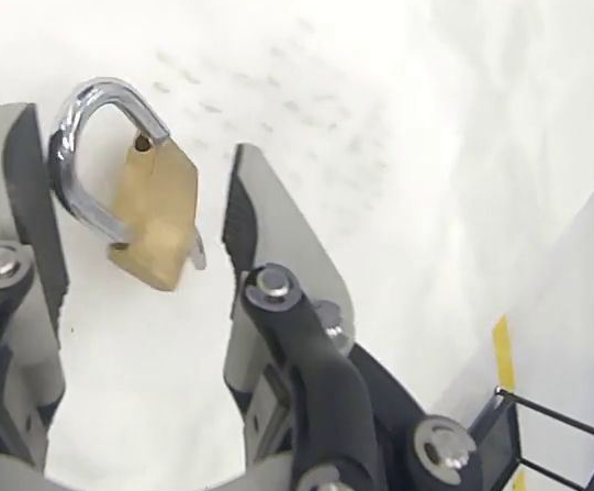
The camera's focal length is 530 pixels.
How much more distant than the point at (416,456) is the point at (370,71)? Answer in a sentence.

The front-to-back separation from the point at (416,456) back to the point at (370,71) is 177mm.

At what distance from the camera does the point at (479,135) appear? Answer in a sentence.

The point at (479,135) sits 349mm from the camera.

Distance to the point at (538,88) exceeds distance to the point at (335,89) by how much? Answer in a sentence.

How much farther the point at (538,88) is than the point at (335,89) from the camera: 160mm.

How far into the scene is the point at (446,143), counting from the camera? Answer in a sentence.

Measured from the camera, the point at (446,143) is 322mm away.

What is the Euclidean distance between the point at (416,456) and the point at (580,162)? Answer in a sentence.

The distance of the point at (416,456) from the point at (580,162) is about 483mm.

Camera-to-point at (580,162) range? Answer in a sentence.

Along the camera's viewing axis, the point at (580,162) is 498mm out.

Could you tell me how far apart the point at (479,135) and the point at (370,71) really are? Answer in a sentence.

The distance of the point at (479,135) from the point at (370,71) is about 121mm.

